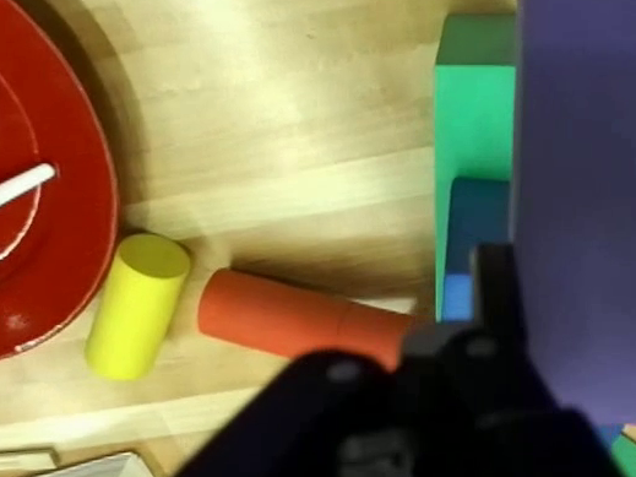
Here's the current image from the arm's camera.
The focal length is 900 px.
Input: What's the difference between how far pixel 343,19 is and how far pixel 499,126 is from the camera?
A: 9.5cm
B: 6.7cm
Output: B
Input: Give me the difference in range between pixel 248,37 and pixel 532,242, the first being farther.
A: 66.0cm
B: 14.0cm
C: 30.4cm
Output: C
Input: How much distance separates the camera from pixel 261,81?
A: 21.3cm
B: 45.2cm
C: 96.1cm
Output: B
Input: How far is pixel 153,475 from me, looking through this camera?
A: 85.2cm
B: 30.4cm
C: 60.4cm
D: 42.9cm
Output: C
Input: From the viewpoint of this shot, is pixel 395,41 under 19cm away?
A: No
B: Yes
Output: A
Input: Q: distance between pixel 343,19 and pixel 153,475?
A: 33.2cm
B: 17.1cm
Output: A
